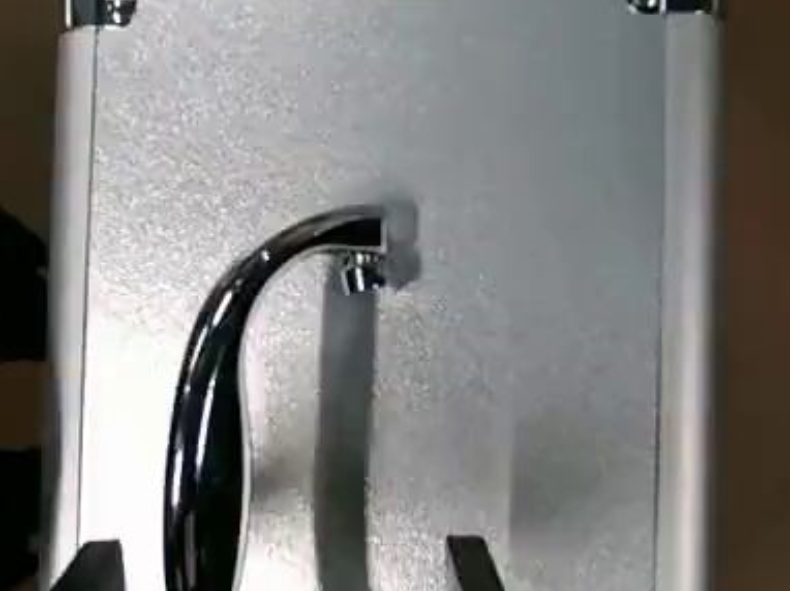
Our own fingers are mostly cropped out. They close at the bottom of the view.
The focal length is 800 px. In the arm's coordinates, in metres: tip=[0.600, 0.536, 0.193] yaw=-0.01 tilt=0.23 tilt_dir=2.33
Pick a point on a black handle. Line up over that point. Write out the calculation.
Black handle: at (207, 484)
Spot straight below the gripper: (313, 530)
Offset right in the picture ≈ -0.017 m
Offset up in the picture ≈ 0.014 m
Picture right, in the arm's axes = (cos(yaw), sin(yaw)) = (cos(-0.01), sin(-0.01)) = (1.000, -0.010)
Picture up, in the arm's axes = (-sin(yaw), cos(yaw)) = (0.010, 1.000)
Move = offset right × picture right + offset up × picture up = -0.017 × (1.000, -0.010) + 0.014 × (0.010, 1.000) = (-0.017, 0.014) m
Goal = tip + move = (0.600, 0.536) + (-0.017, 0.014) = (0.583, 0.550) m
Length of the move = √((-0.017)² + 0.014²) = 0.022 m
Lined up before the move (within 0.02 m)? 0.022 ≥ 0.02, so no
